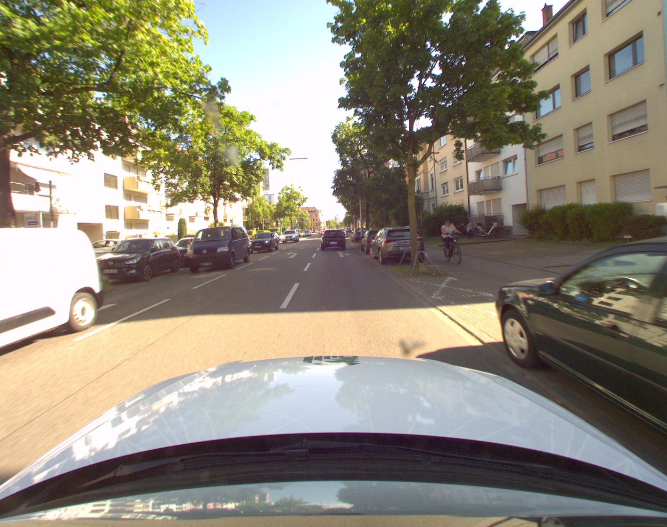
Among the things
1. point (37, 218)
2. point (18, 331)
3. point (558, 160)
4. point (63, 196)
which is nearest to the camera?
point (18, 331)

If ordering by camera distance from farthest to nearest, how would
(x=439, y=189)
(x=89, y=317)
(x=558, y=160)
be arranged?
(x=439, y=189), (x=558, y=160), (x=89, y=317)

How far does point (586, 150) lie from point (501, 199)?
29.9 feet

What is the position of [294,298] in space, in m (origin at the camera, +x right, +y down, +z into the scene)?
(-0.88, 0.75, 7.63)

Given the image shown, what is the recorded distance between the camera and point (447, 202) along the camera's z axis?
123 feet

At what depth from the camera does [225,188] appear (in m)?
24.6

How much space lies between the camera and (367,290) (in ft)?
27.6

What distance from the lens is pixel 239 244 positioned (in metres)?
16.1

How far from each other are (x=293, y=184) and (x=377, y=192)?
144 ft

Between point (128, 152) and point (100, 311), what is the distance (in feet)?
23.4

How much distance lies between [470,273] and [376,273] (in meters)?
2.94

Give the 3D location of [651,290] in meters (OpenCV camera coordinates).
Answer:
(1.98, 0.16, 2.19)

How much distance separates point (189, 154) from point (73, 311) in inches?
574

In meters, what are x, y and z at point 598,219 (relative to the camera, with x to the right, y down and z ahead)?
(11.67, -1.95, 15.12)

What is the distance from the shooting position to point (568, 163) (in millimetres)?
17969

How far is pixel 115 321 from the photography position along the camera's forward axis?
645cm

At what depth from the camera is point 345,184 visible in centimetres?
2368

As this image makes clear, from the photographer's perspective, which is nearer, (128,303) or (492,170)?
(128,303)

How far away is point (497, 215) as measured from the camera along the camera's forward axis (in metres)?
25.4

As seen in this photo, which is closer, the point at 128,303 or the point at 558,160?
the point at 128,303

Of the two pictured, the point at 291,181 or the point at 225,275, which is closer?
the point at 225,275

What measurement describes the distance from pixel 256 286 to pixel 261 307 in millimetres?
2588

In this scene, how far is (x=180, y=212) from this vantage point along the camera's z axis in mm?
41540
